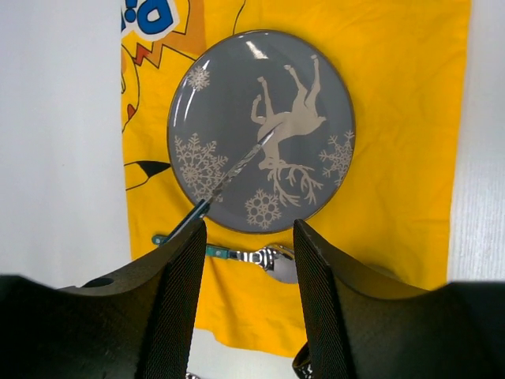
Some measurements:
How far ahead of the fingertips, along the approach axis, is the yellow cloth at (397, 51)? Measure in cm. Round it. 19 centimetres
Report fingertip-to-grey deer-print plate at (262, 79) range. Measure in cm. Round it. 22 centimetres
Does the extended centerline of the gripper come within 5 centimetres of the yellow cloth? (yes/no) No
